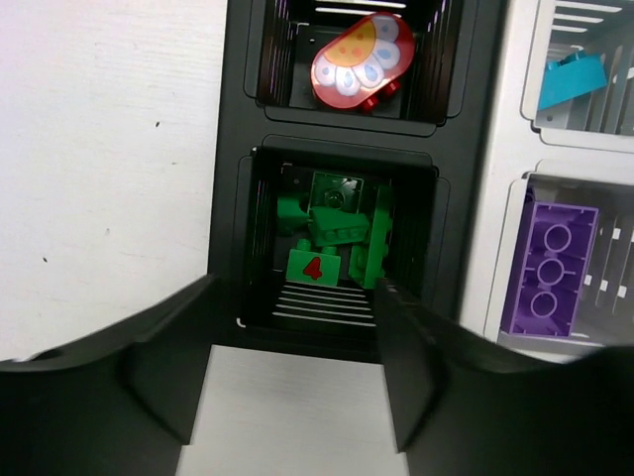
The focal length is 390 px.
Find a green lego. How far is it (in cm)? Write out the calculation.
Location: (309, 267)
Edge pixels: (290, 258), (340, 266)
Span in pixels = sqrt((340 - 290)^2 + (266 - 258)^2) = 51 px
True span: about 3.1 cm
Distance from the camera = focal length * true span / span in pixels = 390 * 3.1 / 51 = 23.7 cm
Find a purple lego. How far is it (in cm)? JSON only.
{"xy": [556, 237], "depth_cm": 17.9}
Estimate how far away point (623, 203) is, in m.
0.193
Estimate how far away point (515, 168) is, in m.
0.154
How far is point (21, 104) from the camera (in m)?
0.289
